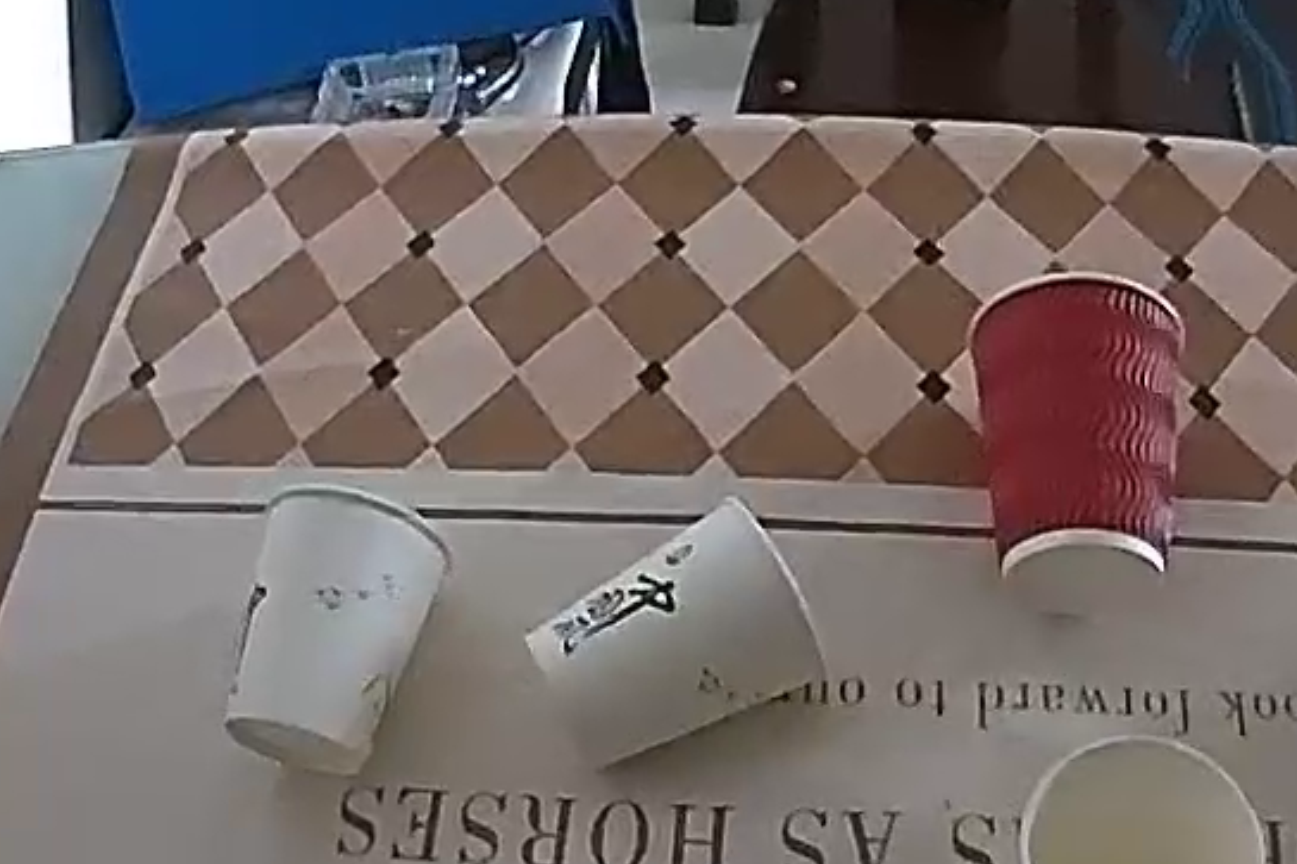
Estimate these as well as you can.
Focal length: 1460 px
If you crop this photo a little at a time from the bottom edge, which of the white printed cup at (681, 634) or the red ribbed cup at (1074, 455) gets cut off first?
=> the white printed cup
Should a gripper that must stay clear of the red ribbed cup at (1074, 455) avoid moving right from the white printed cup at (681, 634), as seen by the camera?
=> yes
Were the wrist camera rolled upside down about its lens axis, would the white printed cup at (681, 634) show up to the left or right of the red ribbed cup at (1074, 455)?
=> right
Which of the red ribbed cup at (1074, 455) or the white printed cup at (681, 634) has the larger y coordinate if y increases downward in the image?
=> the white printed cup
